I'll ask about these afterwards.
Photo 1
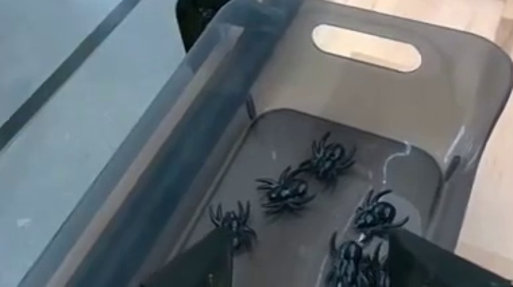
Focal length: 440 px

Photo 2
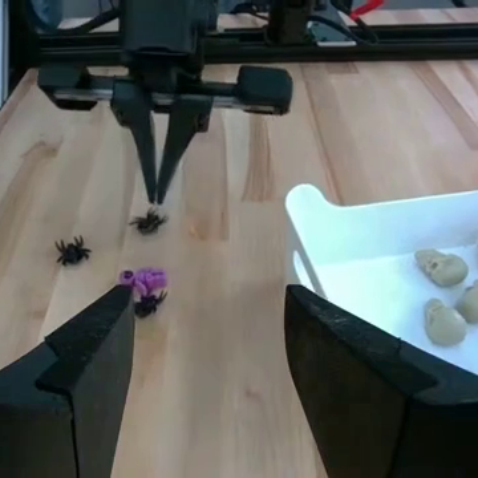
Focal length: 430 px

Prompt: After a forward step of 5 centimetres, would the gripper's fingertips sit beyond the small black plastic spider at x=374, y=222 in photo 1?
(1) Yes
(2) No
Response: 2

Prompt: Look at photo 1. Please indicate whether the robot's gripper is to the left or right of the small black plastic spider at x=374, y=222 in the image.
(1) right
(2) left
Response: 2

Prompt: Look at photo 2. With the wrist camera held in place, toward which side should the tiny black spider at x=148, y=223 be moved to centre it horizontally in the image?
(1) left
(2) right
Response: 2

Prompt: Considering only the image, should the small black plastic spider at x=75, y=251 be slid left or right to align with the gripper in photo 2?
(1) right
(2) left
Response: 1

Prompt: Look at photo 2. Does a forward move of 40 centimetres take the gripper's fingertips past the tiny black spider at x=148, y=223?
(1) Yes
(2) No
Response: 1

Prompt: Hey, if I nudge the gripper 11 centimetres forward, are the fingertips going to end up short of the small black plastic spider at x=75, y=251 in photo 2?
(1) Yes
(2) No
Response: 1

